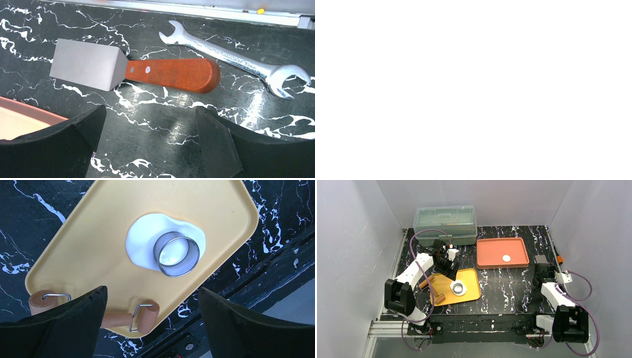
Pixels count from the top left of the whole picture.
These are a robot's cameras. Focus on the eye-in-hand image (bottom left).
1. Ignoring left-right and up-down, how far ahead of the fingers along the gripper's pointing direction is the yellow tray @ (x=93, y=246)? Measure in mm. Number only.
81
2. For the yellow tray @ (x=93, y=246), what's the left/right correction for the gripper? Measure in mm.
left by 81
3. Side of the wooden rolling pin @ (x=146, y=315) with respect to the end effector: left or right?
left
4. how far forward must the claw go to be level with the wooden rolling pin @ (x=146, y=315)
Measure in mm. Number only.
29
